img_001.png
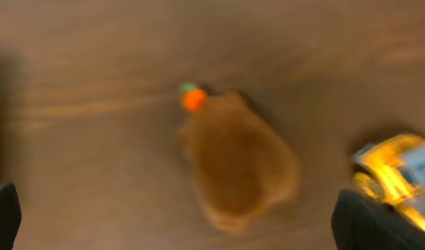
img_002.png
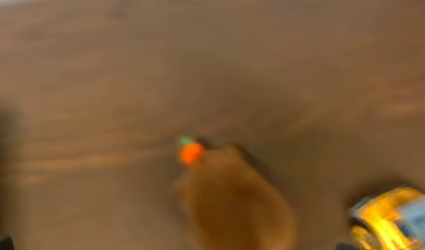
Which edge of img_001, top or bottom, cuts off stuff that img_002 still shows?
top

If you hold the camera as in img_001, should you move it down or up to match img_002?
up

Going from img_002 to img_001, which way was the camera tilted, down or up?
down

